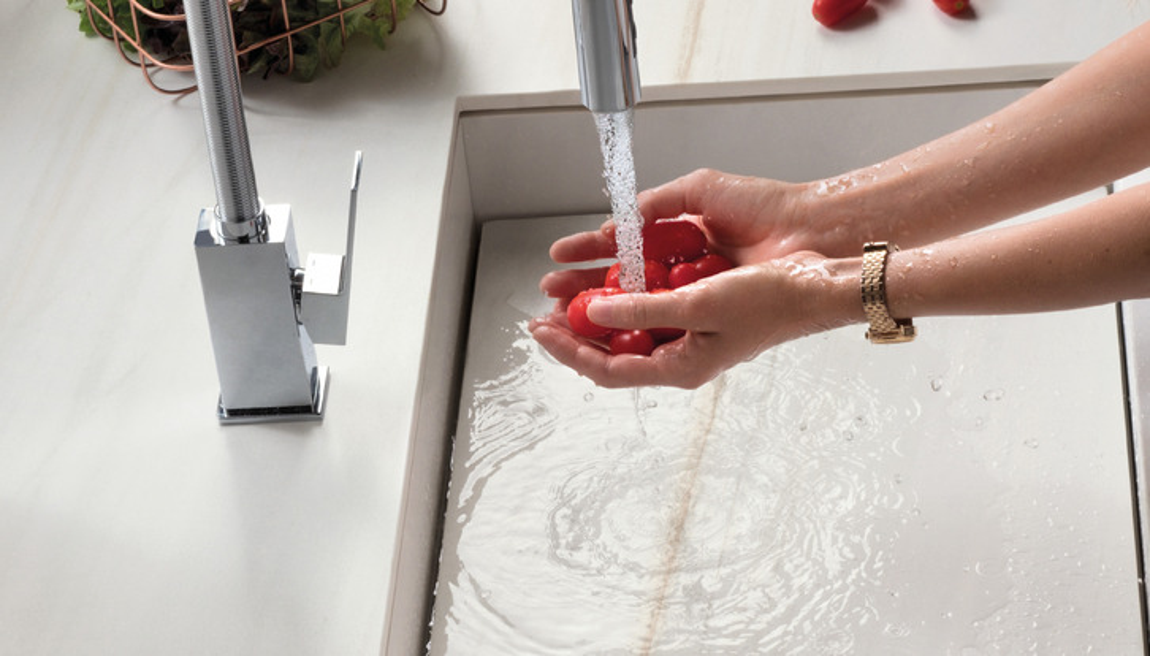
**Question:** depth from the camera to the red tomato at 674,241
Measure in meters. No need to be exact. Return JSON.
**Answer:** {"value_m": 1.2}

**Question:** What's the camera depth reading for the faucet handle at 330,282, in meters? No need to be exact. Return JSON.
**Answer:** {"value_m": 1.1}

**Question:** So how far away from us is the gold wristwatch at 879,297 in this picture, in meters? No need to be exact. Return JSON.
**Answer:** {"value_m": 1.1}

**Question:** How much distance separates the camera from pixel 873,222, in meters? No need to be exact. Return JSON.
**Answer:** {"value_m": 1.2}

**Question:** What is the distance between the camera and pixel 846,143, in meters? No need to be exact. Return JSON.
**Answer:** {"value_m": 1.4}

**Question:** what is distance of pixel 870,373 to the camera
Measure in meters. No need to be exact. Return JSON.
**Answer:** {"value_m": 1.3}

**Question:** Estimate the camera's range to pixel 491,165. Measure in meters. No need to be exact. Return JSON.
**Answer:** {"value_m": 1.4}

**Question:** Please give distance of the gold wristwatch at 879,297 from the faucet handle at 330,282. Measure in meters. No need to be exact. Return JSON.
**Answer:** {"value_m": 0.3}

